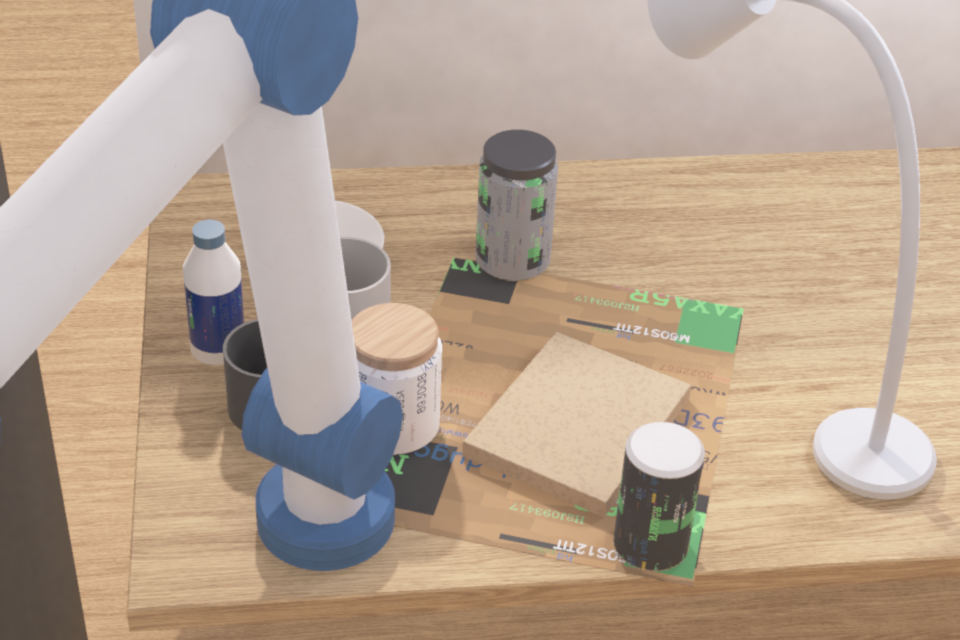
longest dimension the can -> 0.13 m
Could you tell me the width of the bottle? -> 0.05 m
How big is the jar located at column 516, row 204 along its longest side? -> 0.16 m
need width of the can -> 0.06 m
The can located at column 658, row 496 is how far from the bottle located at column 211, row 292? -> 0.48 m
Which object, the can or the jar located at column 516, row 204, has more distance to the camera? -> The jar
